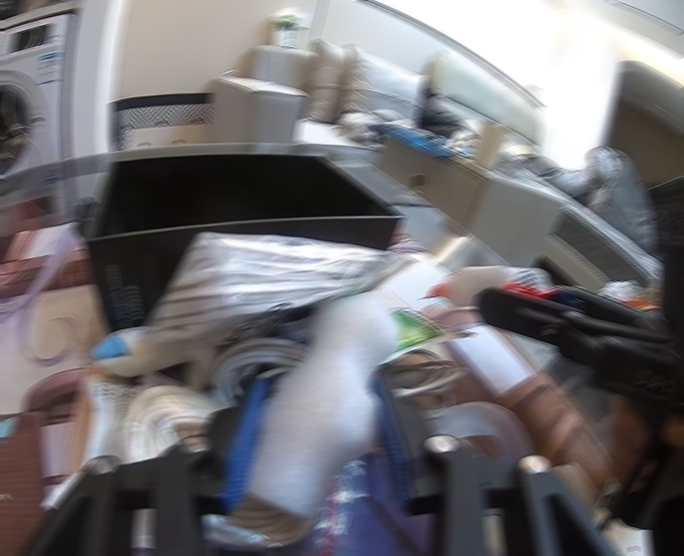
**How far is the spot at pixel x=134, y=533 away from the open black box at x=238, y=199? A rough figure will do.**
24 centimeters

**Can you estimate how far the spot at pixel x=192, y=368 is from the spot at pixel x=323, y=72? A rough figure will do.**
164 centimeters

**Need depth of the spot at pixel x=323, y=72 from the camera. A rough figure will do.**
138 centimeters

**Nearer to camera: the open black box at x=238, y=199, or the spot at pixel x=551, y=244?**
the open black box at x=238, y=199

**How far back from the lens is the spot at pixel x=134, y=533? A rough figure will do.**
5 centimeters

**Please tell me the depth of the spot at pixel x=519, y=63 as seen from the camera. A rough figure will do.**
229 centimeters

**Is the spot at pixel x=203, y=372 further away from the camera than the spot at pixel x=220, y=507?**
yes

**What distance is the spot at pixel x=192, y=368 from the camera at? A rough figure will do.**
14 centimeters

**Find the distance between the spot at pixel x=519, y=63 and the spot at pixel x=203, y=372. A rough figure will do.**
359 centimeters

